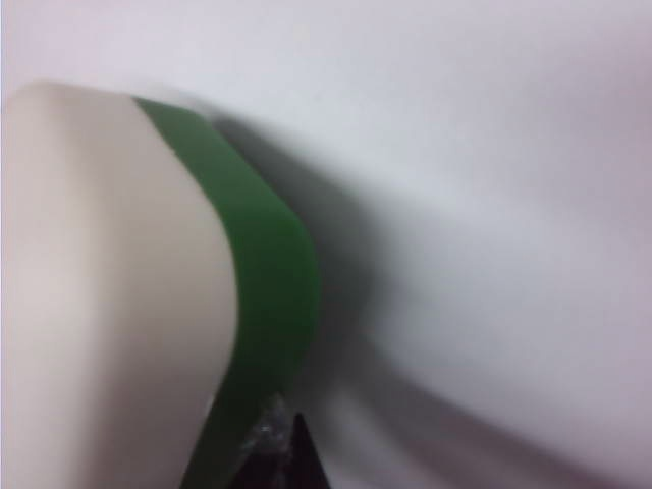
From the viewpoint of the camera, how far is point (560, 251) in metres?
0.10

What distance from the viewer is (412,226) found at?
114mm

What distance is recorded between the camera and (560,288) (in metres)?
0.10

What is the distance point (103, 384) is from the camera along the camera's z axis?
0.07 metres

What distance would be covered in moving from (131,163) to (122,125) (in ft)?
0.04

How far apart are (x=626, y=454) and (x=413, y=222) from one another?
0.07 meters

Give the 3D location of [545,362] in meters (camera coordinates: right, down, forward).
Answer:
(0.047, 0.026, 0.102)

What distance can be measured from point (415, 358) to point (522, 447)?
31mm

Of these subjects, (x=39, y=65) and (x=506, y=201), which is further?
(x=39, y=65)

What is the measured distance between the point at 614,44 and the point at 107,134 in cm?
9.8

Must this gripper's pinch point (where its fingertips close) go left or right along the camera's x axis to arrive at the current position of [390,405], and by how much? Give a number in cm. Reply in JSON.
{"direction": "right", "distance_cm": 2.5}

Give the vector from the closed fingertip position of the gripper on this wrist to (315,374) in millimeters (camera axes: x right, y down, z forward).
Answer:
(4, 2, 43)

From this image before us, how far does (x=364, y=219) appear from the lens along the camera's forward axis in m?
0.12

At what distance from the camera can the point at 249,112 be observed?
13.5 cm

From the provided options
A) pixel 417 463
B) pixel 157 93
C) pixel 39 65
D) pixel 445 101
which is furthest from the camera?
pixel 39 65

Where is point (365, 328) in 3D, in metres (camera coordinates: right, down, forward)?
(0.009, 0.023, 0.126)

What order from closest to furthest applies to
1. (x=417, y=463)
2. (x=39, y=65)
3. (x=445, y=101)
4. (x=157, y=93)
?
(x=445, y=101) < (x=417, y=463) < (x=157, y=93) < (x=39, y=65)

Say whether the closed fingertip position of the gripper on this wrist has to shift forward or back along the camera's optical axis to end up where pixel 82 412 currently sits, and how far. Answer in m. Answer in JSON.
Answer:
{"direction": "back", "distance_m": 0.025}

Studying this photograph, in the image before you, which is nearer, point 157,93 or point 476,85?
point 476,85

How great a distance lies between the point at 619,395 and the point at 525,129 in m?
0.06

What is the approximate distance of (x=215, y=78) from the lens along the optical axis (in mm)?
139

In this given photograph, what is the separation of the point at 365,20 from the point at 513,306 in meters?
0.07

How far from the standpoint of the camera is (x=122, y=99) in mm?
105

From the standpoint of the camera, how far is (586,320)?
9.7 cm

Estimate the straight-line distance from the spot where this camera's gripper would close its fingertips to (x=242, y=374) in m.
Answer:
0.01

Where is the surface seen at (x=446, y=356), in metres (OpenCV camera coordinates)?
(0.028, 0.028, 0.115)
